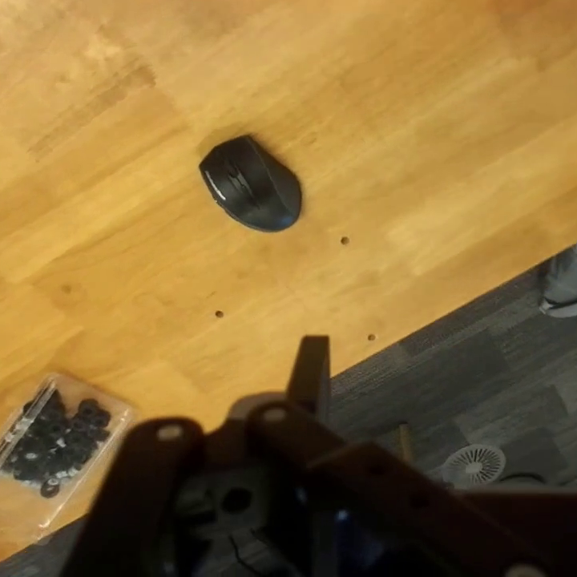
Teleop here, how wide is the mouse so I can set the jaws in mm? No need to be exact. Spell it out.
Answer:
Sixty-seven millimetres.
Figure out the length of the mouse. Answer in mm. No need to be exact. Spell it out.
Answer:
One hundred one millimetres.
